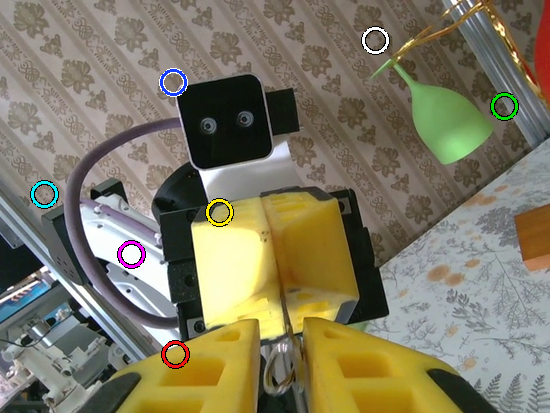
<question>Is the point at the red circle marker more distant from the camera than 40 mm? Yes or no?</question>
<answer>yes</answer>
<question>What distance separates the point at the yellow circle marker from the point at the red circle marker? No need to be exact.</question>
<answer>62 mm</answer>
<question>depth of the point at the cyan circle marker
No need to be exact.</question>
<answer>734 mm</answer>
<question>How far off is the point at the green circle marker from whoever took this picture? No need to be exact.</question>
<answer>763 mm</answer>
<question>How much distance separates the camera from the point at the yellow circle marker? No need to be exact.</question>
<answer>125 mm</answer>
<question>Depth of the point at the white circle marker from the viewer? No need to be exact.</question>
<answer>728 mm</answer>
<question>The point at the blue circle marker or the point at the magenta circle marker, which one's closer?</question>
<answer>the point at the magenta circle marker</answer>
